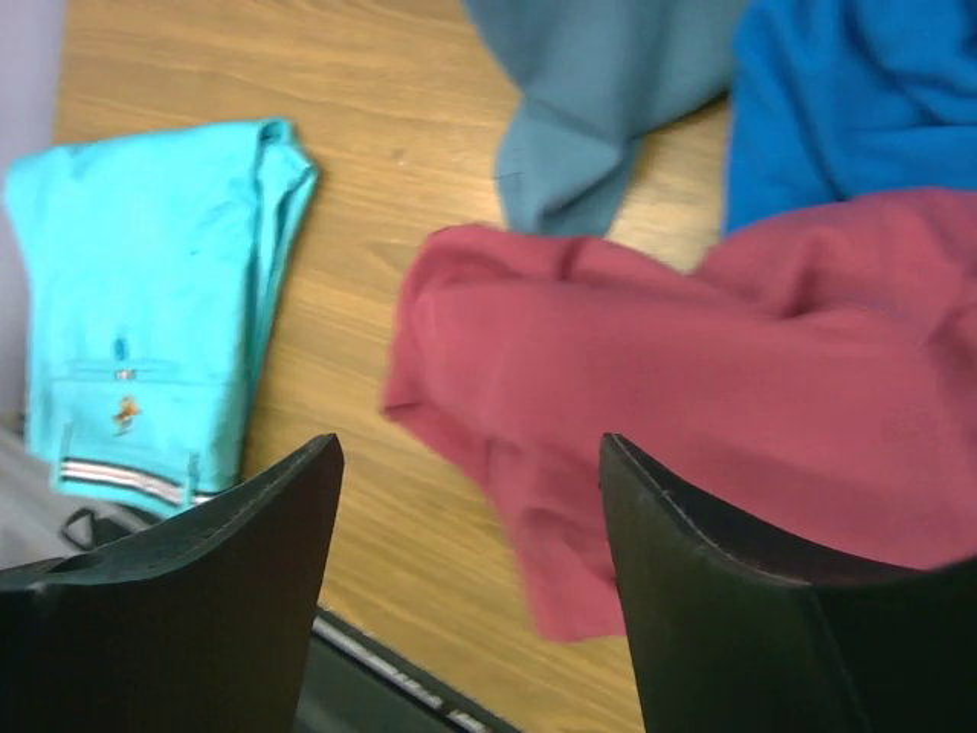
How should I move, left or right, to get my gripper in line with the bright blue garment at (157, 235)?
Left
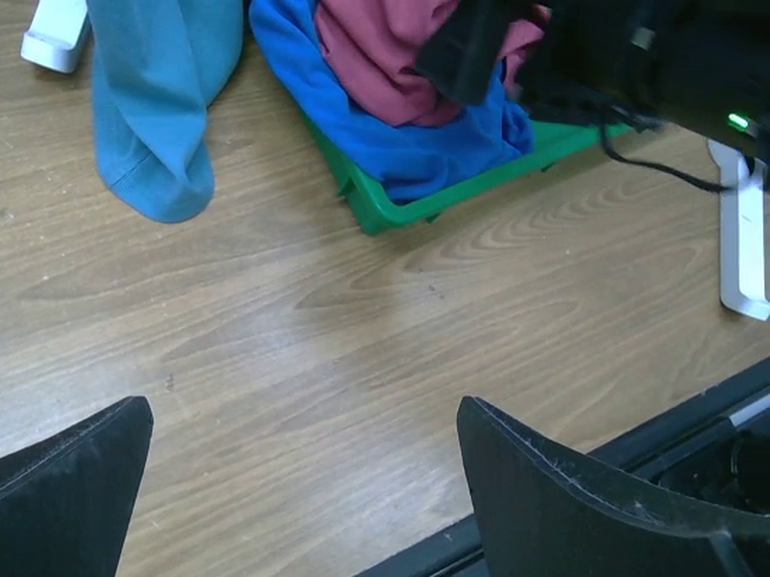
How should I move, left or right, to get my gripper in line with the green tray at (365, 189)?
Right
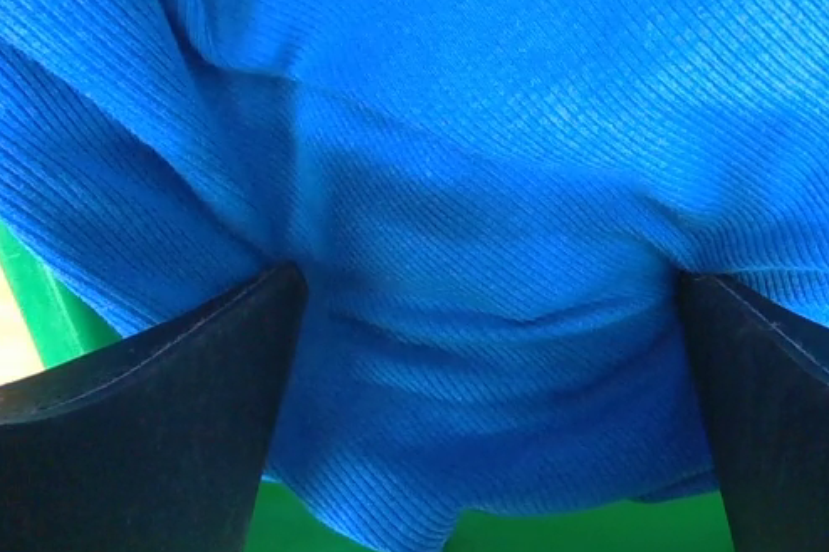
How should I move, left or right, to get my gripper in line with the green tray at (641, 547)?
Right
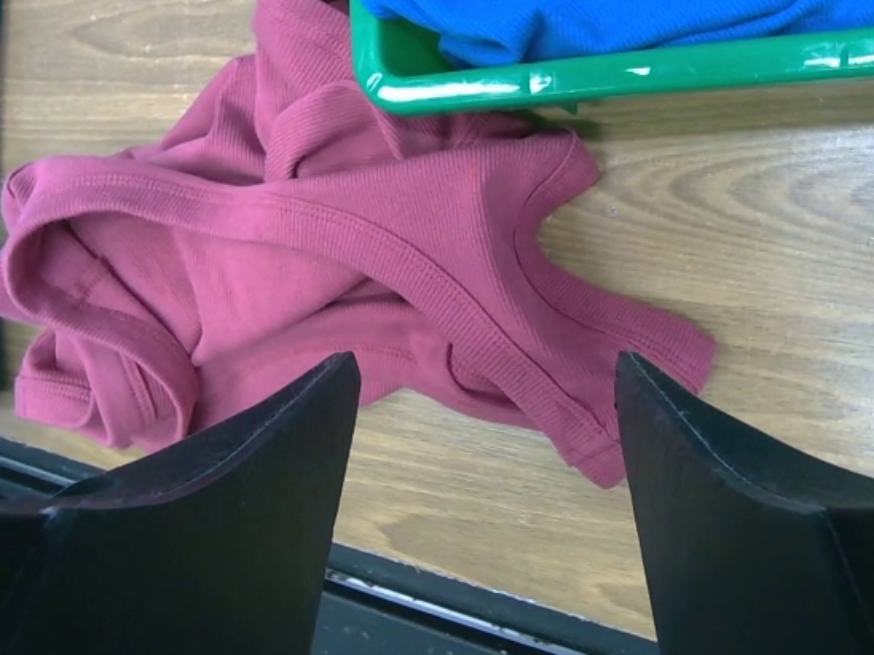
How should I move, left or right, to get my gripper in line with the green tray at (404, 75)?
Left
